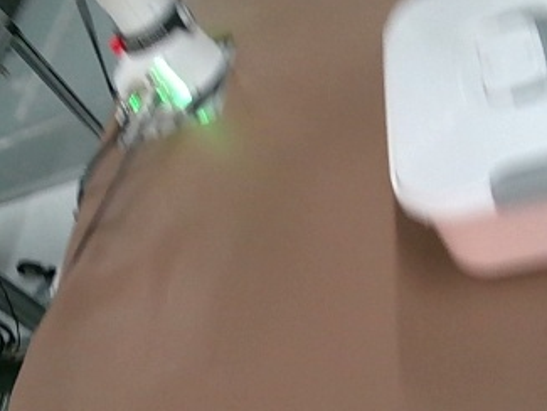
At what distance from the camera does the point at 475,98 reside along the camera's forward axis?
2.137ft

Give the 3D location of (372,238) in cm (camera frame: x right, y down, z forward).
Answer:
(11.8, 4.1, 79.7)

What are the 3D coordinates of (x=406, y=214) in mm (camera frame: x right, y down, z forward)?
(157, 13, 797)

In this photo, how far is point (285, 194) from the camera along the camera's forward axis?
918 millimetres

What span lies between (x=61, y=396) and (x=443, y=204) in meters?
0.588

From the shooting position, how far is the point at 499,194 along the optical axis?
1.909ft

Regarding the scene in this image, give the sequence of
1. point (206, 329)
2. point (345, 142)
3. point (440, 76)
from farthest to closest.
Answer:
point (345, 142) → point (206, 329) → point (440, 76)

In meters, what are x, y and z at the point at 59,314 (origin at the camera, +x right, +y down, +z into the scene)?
(-0.335, 0.170, 0.986)

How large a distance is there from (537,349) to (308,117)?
0.501 m

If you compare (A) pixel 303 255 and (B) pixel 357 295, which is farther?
(A) pixel 303 255

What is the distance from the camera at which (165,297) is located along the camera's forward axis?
0.898 metres

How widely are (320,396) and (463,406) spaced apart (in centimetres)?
15.0

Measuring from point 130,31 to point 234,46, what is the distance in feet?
0.795

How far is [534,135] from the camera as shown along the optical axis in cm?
59.5

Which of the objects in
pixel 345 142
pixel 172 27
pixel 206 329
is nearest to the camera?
pixel 206 329

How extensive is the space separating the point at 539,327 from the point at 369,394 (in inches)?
6.94

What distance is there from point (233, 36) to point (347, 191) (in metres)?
0.518

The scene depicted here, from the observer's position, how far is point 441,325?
682 millimetres

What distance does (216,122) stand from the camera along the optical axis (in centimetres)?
110.5

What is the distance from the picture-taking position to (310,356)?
730 mm

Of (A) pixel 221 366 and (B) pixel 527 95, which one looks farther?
(A) pixel 221 366

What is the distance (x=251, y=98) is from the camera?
1.099m

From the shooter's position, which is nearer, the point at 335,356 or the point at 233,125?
the point at 335,356
